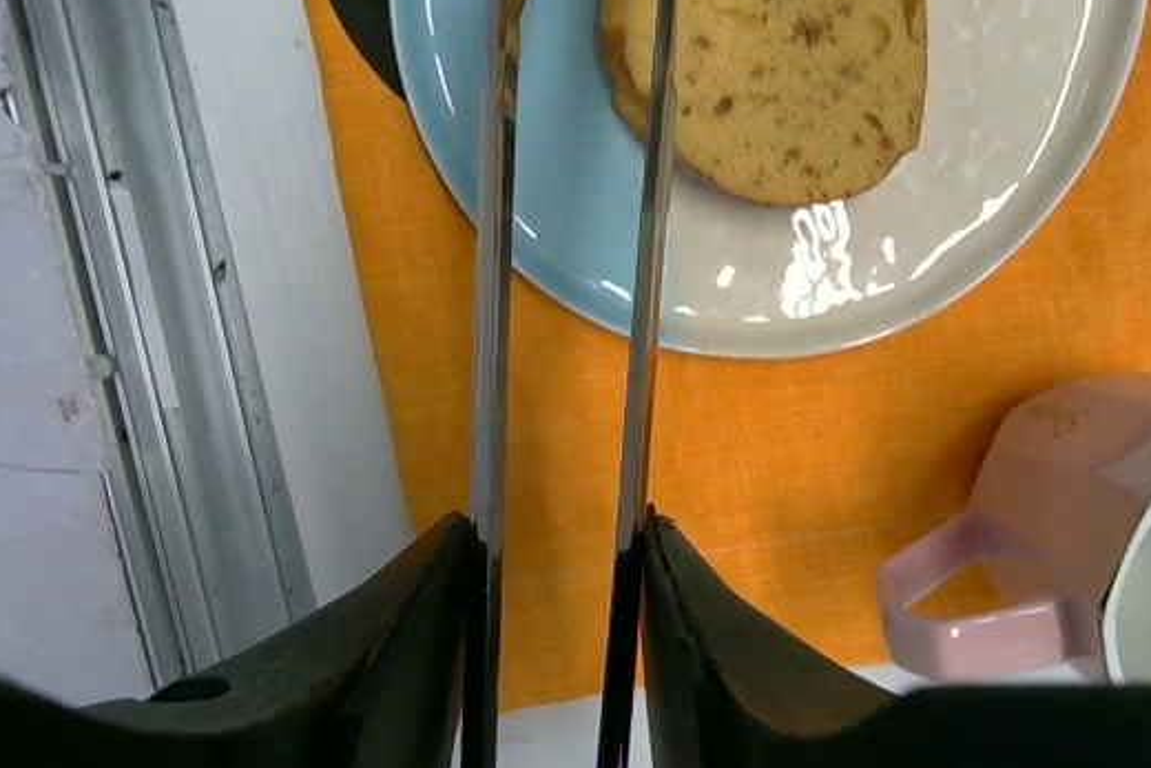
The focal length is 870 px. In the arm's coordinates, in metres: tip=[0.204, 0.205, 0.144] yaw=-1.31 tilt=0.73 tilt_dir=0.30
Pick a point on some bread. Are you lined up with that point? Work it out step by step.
Bread: at (797, 29)
Where the gripper would land, going straight down: (588, 430)
Offset right in the image ≈ 0.054 m
Offset up in the image ≈ 0.110 m
Image right, in the arm's axes = (cos(yaw), sin(yaw)) = (cos(-1.31), sin(-1.31)) = (0.258, -0.966)
Image up, in the arm's axes = (-sin(yaw), cos(yaw)) = (0.966, 0.258)
Move = offset right × image right + offset up × image up = 0.054 × (0.258, -0.966) + 0.110 × (0.966, 0.258) = (0.120, -0.024) m
New position = tip + move = (0.204, 0.205) + (0.120, -0.024) = (0.324, 0.181) m
Distance to move = √(0.120² + (-0.024)²) = 0.122 m
Lined up (within 0.02 m)? 0.122 ≥ 0.02, so no
